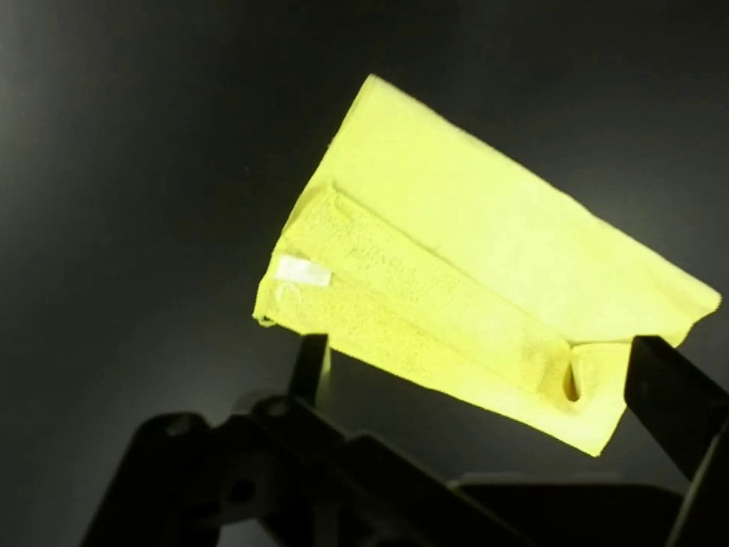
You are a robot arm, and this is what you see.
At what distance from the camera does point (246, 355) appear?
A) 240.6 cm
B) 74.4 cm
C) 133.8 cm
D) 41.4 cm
D) 41.4 cm
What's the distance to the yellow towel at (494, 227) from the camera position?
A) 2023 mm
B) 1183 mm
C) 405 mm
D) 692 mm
C) 405 mm
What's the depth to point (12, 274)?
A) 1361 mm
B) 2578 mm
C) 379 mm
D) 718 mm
C) 379 mm
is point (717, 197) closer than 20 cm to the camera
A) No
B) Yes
A) No
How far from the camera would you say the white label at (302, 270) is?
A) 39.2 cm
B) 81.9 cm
A) 39.2 cm
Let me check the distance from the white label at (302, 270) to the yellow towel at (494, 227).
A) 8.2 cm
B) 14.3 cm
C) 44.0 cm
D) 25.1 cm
B) 14.3 cm
